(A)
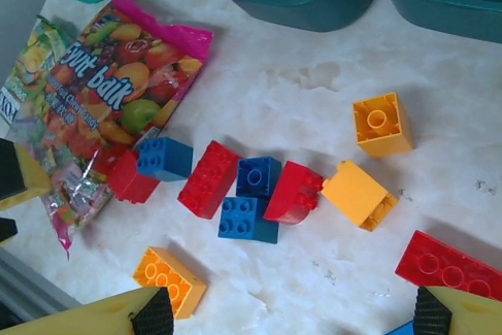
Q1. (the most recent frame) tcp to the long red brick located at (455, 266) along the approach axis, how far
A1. It's 12.4cm.

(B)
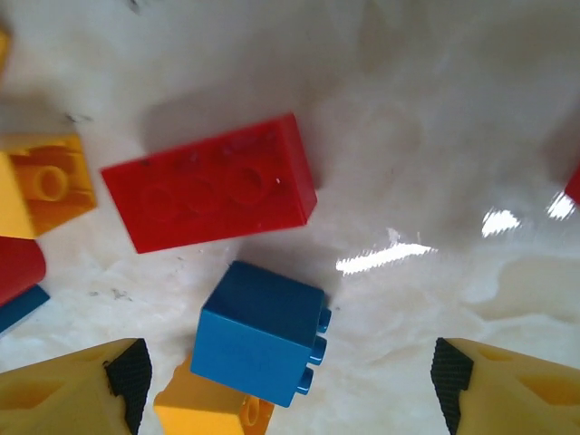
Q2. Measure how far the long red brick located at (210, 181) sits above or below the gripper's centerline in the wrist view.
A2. Approximately 3.6cm up.

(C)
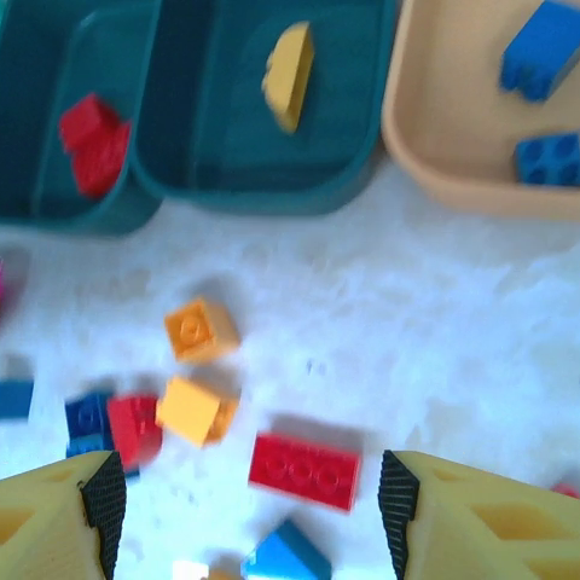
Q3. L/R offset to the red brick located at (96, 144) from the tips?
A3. Looks like 12.6cm left.

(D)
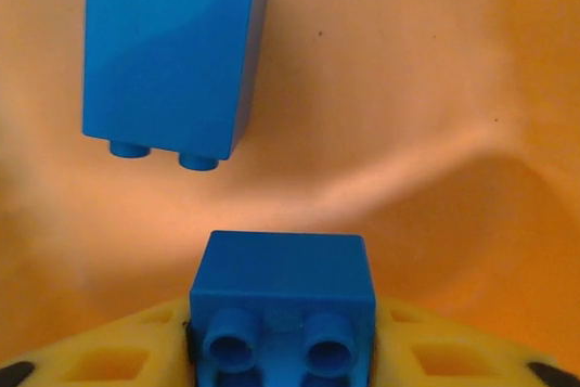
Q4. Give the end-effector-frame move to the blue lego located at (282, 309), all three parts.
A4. 0.0cm left, 1.6cm up and 1.3cm back from the fingertips.

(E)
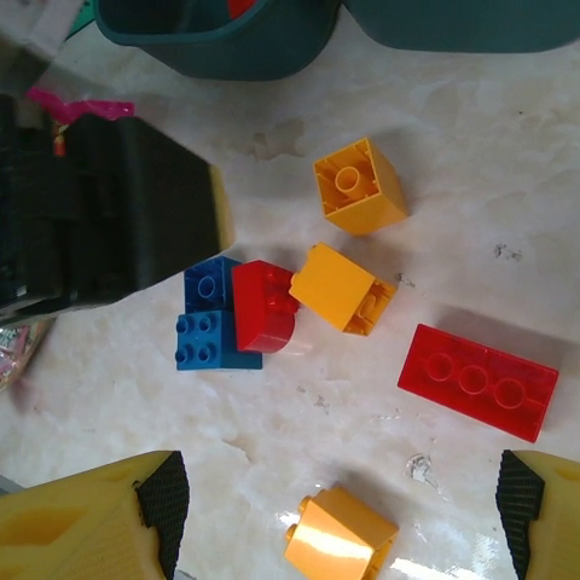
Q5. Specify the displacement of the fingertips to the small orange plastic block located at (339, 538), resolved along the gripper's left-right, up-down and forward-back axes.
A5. The small orange plastic block located at (339, 538) is 0.1cm left, 12.0cm down and 7.6cm forward.

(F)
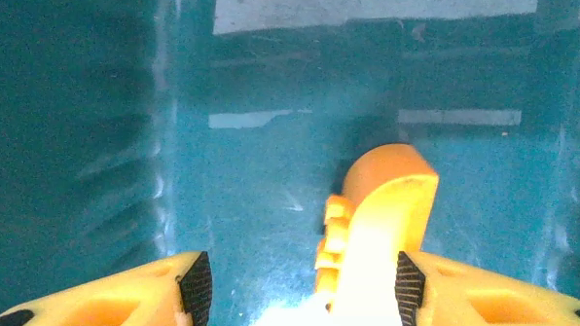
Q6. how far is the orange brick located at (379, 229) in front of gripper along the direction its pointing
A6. It's 0.8cm.

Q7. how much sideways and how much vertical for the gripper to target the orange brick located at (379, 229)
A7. The move is 1.9cm right and 0.6cm up.

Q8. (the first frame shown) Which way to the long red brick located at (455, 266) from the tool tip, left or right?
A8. Right for the long red brick located at (455, 266).

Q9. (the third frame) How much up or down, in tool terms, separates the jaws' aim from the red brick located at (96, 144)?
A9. 1.5cm up relative to the gripper axis.

